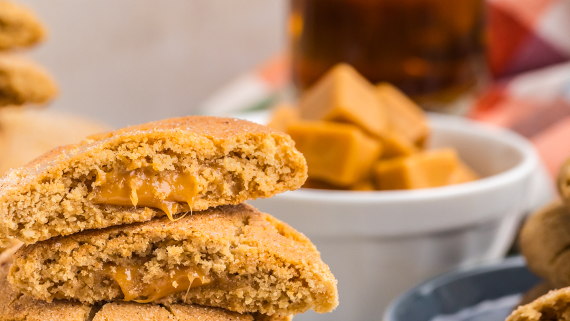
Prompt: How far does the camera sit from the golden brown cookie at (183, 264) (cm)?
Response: 28.7 cm.

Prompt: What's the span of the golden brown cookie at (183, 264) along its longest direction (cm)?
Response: 7.1 cm.

